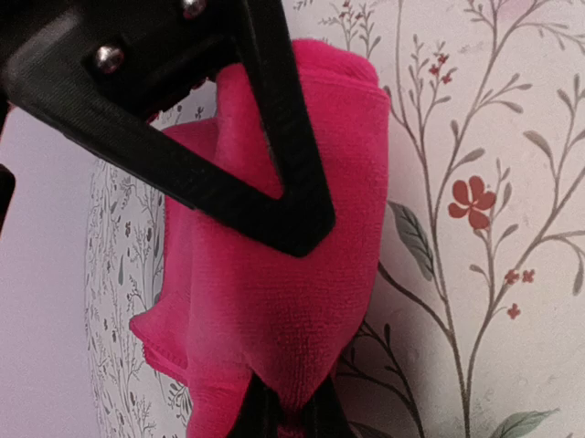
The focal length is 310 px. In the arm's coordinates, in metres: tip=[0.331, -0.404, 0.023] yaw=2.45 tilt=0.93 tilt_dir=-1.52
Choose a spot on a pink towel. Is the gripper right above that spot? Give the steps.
Pink towel: pixel (244, 307)
Going straight down, the gripper lands at: (291, 371)
Gap right in the image ≈ 0.013 m (measured in the arm's xy plane; from this camera angle, the point appears left of the landing spot)
Gap up in the image ≈ 0.025 m
Image right, in the arm's axes = (cos(yaw), sin(yaw)) = (cos(2.45), sin(2.45)) = (-0.770, 0.638)
Image up, in the arm's axes = (-sin(yaw), cos(yaw)) = (-0.638, -0.770)
Move = gap right × image right + gap up × image up = 0.013 × (-0.770, 0.638) + 0.025 × (-0.638, -0.770) = (-0.026, -0.011) m
New position = tip + move = (0.331, -0.404) + (-0.026, -0.011) = (0.305, -0.415) m
Length of the move = √((-0.026)² + (-0.011)²) = 0.028 m
Lined up (within 0.02 m)? 0.028 ≥ 0.02, so no
